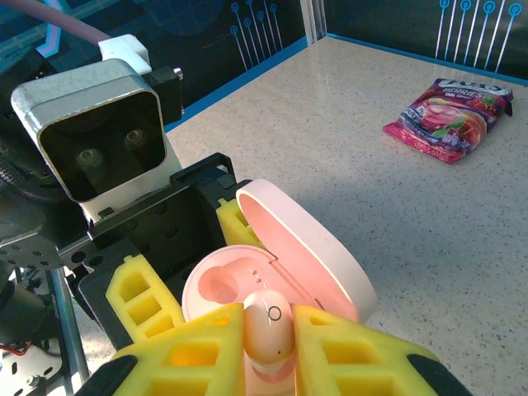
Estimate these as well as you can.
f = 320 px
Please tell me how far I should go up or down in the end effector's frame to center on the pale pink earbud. It's 5 mm up.
